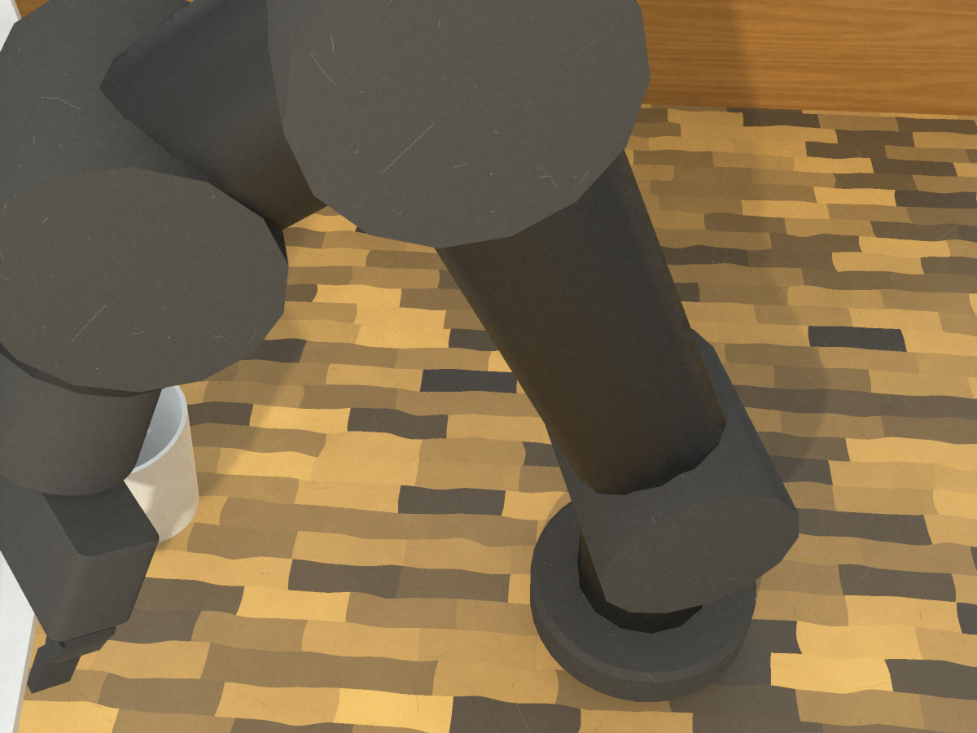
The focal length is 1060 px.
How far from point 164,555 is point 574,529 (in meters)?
0.271

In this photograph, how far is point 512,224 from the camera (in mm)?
334

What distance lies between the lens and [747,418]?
0.554 meters

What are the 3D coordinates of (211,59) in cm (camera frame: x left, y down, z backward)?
(8.5, -9.4, -32.7)

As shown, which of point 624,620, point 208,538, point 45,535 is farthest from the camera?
point 208,538

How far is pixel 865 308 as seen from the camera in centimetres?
83.9

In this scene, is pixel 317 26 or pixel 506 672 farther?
pixel 506 672

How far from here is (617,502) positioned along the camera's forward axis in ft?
1.681

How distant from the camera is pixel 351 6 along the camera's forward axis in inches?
10.49

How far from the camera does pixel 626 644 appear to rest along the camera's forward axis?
0.617 m

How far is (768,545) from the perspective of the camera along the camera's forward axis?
1.759ft

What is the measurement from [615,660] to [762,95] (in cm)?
60.5

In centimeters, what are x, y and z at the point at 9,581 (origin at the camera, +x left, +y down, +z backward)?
(30.7, 13.8, -68.2)

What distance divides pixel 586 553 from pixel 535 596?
2.18 inches

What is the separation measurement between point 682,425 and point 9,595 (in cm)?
45.5

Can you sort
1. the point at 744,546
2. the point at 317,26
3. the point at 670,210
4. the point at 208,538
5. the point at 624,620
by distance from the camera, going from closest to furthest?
1. the point at 317,26
2. the point at 744,546
3. the point at 624,620
4. the point at 208,538
5. the point at 670,210

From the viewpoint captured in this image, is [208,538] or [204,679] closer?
[204,679]

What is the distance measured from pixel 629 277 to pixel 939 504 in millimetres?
424

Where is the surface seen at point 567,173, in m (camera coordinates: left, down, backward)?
(-0.024, -0.059, -0.324)

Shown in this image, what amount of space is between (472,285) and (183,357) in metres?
0.111

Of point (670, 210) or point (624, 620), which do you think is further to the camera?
point (670, 210)

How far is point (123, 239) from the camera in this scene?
34.9cm

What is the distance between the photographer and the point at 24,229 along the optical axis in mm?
337
